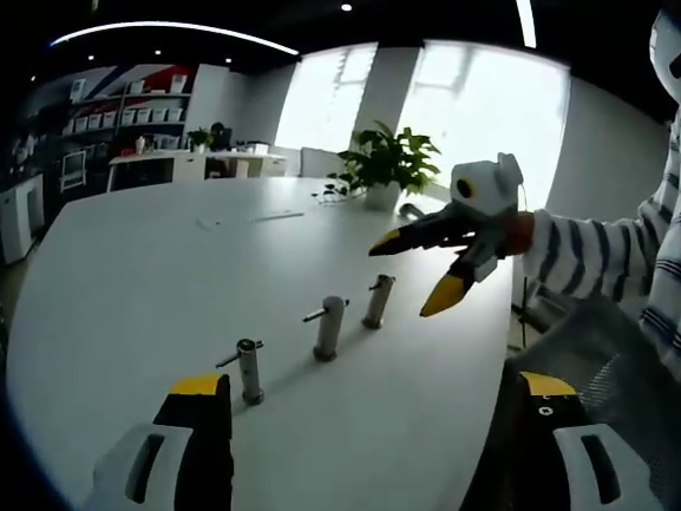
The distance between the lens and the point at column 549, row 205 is 66.0 inches.
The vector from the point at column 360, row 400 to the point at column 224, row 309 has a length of 7.2 inches.
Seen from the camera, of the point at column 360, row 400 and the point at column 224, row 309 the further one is the point at column 224, row 309.
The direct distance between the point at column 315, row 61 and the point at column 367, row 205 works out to 152.4 inches.
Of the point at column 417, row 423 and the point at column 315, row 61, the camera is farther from the point at column 315, row 61.
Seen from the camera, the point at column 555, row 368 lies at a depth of 7.2 inches.
